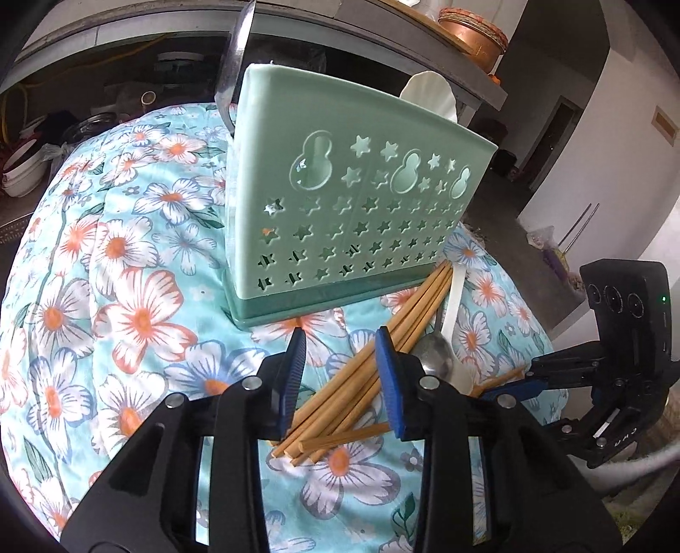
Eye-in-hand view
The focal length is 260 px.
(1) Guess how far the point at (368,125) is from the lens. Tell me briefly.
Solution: Roughly 10.7 centimetres from the viewpoint.
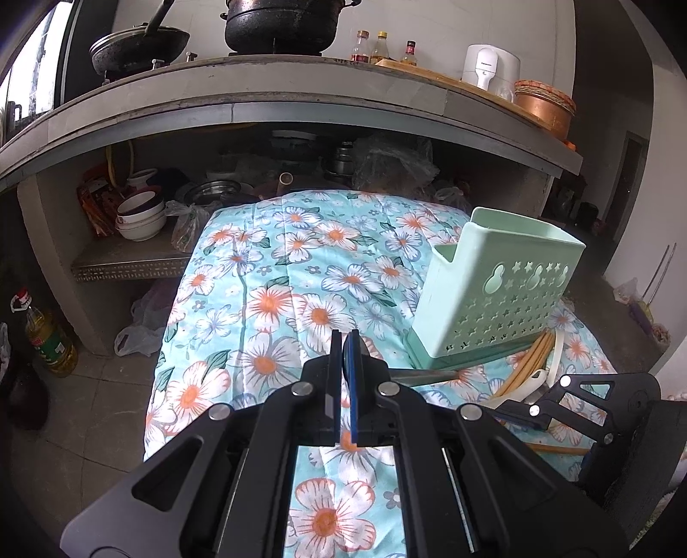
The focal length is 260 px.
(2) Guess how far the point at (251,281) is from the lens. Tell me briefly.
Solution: Roughly 28.8 centimetres from the viewpoint.
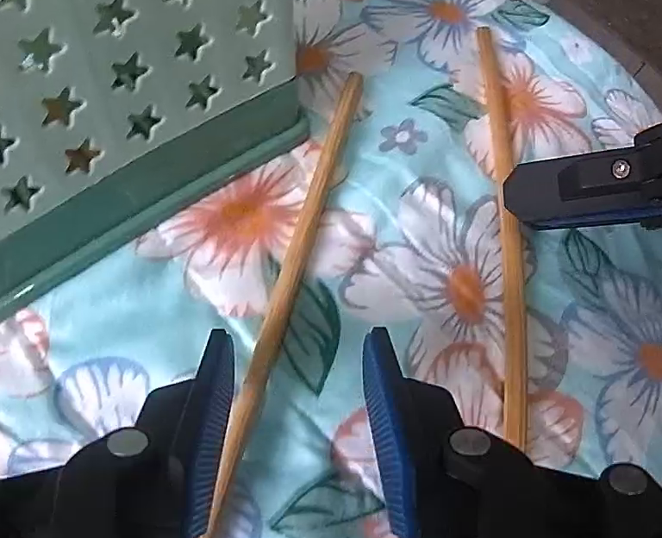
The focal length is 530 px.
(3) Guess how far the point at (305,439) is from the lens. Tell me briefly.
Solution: Roughly 13.4 centimetres from the viewpoint.
